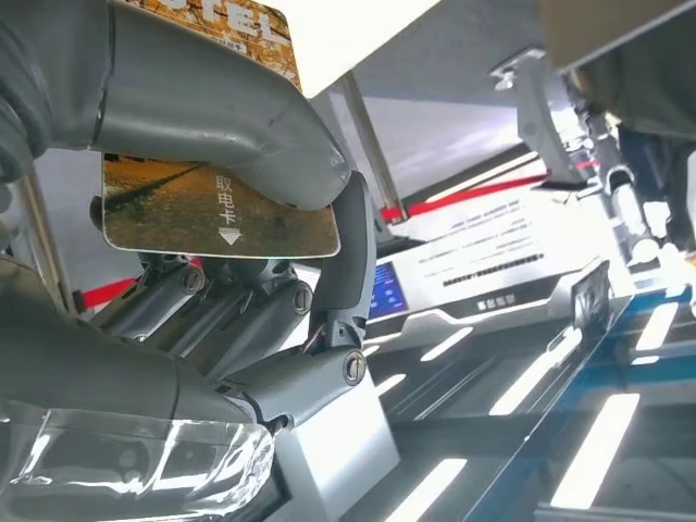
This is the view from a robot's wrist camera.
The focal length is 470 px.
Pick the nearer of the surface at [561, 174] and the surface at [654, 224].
The surface at [654, 224] is closer to the camera.
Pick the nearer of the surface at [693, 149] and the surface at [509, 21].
The surface at [693, 149] is closer to the camera.
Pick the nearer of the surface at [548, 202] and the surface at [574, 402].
The surface at [574, 402] is closer to the camera.
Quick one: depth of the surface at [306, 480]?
Roughly 3.3 m from the viewpoint.
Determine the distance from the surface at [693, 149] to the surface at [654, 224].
roughly 0.3 m
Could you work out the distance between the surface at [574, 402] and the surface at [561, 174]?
About 1.7 m apart.
